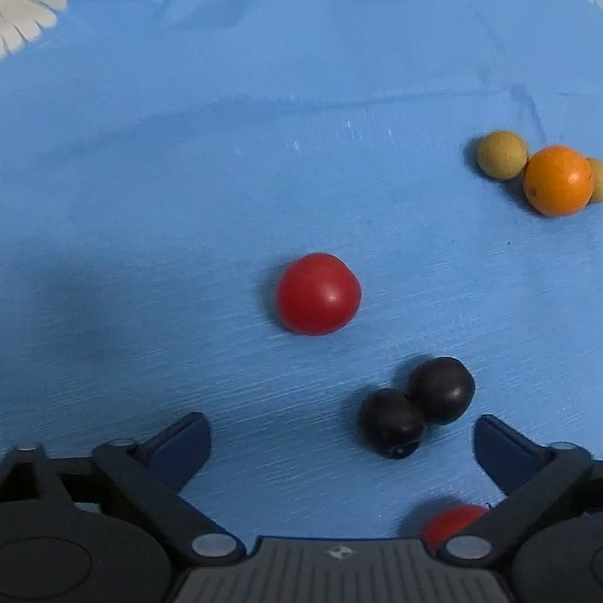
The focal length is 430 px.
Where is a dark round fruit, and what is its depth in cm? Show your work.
Location: (441, 386)
Opposite edges: (423, 363), (461, 415)
Size in the image = sqrt((461 - 423)^2 + (415 - 363)^2) = 64 px
Real size: about 2.5 cm
Depth = focal length * real size / size in the image = 430 * 2.5 / 64 = 16.8 cm
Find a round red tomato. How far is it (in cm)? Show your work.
Location: (318, 291)
Opposite edges: (281, 319), (351, 272)
Size in the image = sqrt((351 - 281)^2 + (319 - 272)^2) = 84 px
Real size: about 3.1 cm
Depth = focal length * real size / size in the image = 430 * 3.1 / 84 = 15.9 cm
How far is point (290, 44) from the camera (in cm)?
20.2
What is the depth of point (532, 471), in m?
0.100
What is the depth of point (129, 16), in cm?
18.9
